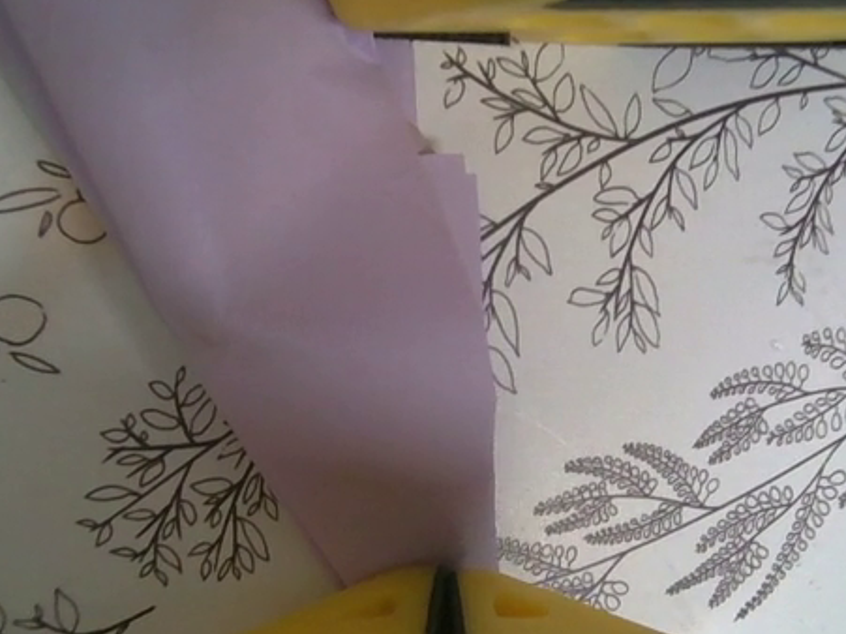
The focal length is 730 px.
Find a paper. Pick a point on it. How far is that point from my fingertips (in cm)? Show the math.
Where the fingertips would meet: at (448, 602), depth: about 9.4 cm
Paper: at (237, 141), depth: about 8.2 cm
Ahead = object depth - fingertip depth = 8.2 - 9.4 = -1.2 cm
Right of the fingertips: about -2.4 cm
Down from the fingertips: about -5.6 cm
Total distance = sqrt(ahead^2 + right^2 + down^2) = sqrt((-1.2)^2 + (-2.4)^2 + (-5.6)^2) = 6.2 cm
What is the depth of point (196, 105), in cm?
8.0
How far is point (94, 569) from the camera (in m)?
0.08
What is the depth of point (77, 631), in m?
0.08
